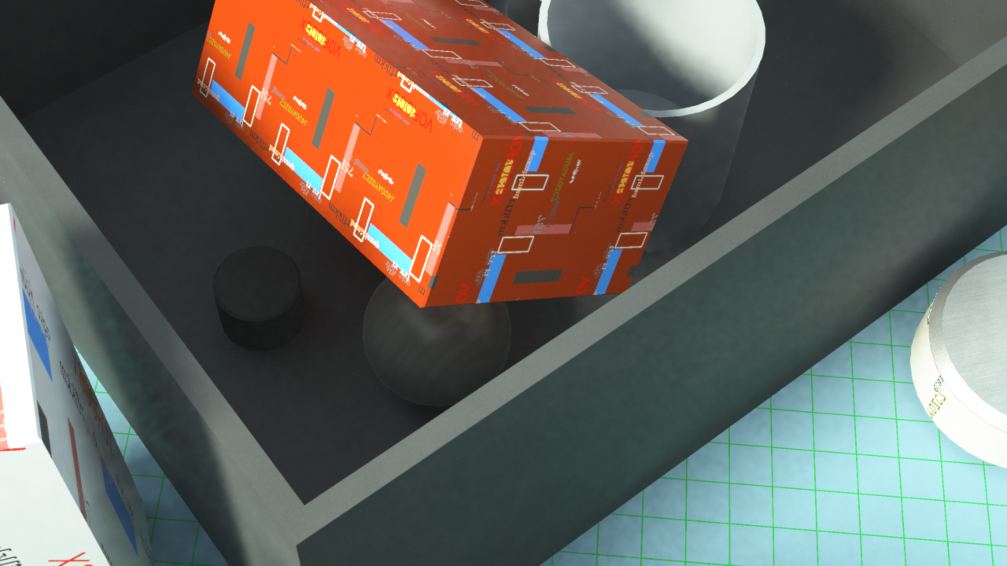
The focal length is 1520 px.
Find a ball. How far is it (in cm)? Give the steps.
Location: (434, 346)
Edges: (363, 332), (504, 362)
Apparent size = sqrt((504 - 363)^2 + (362 - 332)^2) = 144 px
True size: about 5.4 cm
Distance from the camera = focal length * true size / apparent size = 1520 * 5.4 / 144 = 57.0 cm
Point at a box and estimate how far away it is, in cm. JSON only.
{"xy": [444, 143], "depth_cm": 46.6}
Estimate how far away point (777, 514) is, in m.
0.58
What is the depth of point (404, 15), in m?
0.54
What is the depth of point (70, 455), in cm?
40.5
